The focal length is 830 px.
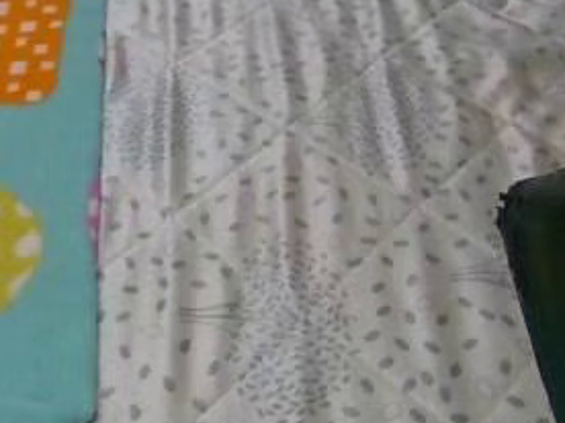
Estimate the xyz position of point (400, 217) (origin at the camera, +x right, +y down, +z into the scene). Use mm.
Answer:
(64, 3, 479)

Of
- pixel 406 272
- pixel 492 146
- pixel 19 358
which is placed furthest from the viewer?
pixel 492 146

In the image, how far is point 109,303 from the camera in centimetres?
42.6

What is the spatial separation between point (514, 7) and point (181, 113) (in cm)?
25.9

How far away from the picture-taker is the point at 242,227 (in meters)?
0.46

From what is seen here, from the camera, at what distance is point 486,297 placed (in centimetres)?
45.1

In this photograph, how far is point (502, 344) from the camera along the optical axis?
435 mm

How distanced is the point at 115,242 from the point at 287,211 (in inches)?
3.86

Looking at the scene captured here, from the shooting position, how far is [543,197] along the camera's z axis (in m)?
0.10

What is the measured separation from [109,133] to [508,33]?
284mm

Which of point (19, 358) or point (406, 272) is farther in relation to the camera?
point (406, 272)

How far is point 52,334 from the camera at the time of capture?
1.337 ft

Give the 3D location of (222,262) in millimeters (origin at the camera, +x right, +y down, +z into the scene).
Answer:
(-33, 27, 449)

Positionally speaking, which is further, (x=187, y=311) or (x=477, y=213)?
(x=477, y=213)

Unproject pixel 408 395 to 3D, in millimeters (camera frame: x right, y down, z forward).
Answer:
(58, 87, 412)

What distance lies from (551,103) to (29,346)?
1.162 feet

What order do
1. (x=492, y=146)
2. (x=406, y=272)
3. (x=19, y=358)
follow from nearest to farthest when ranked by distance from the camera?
(x=19, y=358), (x=406, y=272), (x=492, y=146)

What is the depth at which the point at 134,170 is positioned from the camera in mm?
482

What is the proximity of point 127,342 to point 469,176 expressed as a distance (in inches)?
8.76

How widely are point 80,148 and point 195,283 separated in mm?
116

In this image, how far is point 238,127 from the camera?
1.674 ft

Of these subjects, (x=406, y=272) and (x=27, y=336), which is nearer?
(x=27, y=336)

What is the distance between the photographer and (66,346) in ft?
1.33
